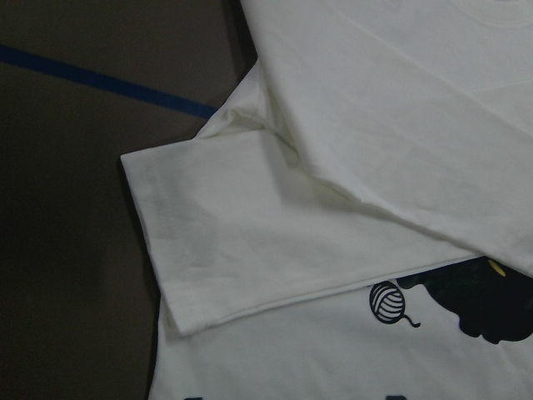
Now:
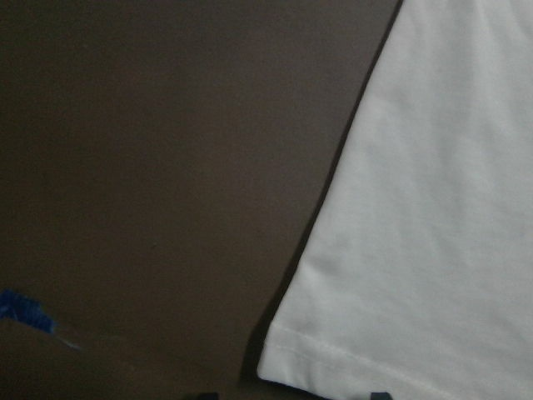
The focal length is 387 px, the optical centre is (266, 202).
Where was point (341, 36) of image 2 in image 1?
out of view
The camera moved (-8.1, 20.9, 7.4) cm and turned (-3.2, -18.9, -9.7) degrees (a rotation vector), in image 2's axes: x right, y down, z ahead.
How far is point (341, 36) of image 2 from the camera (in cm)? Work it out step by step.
In image 1: out of view, so can't triangulate
Depth ≈ 16.4 cm
